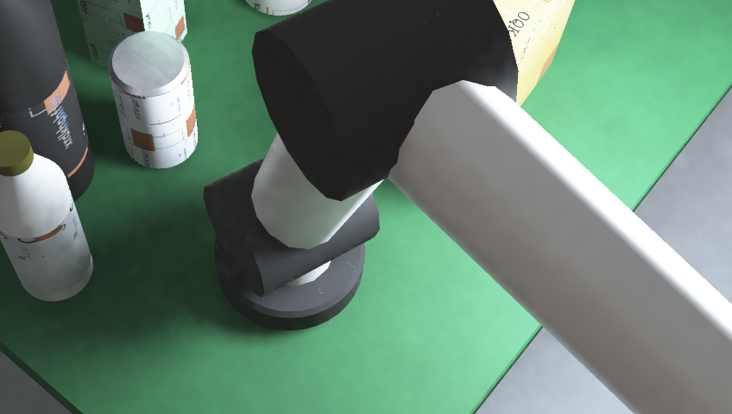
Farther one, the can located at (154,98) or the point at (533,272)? The can located at (154,98)
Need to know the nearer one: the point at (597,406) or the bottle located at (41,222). The bottle located at (41,222)
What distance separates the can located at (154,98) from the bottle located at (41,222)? 5.7 in
